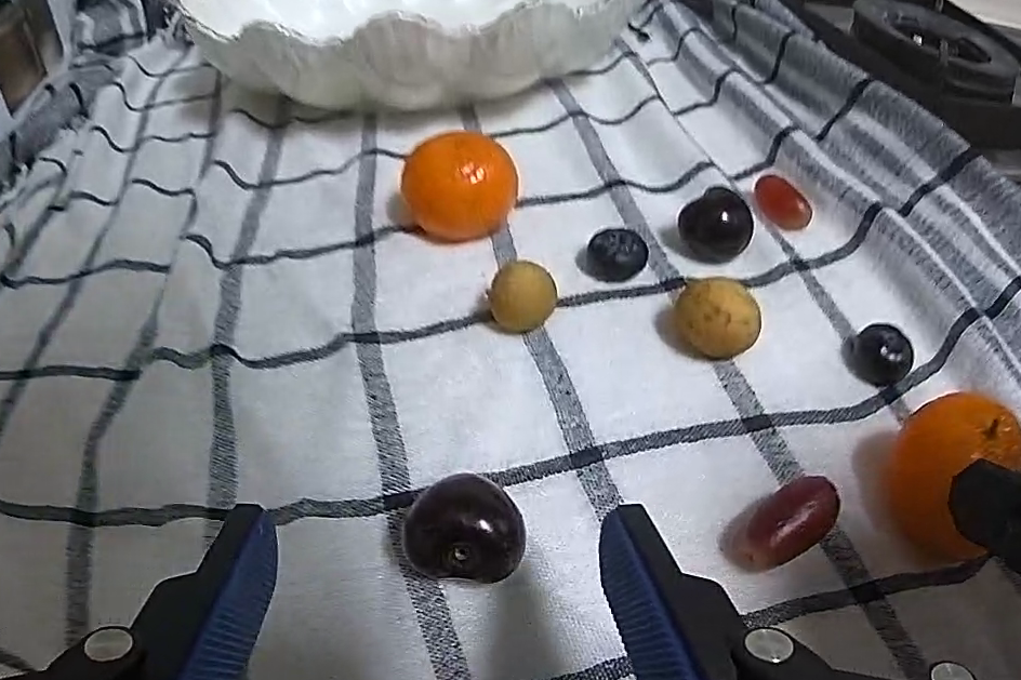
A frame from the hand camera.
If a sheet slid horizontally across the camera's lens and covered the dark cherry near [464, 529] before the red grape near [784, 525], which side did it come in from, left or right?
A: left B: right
A
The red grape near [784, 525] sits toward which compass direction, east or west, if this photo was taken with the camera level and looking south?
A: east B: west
B
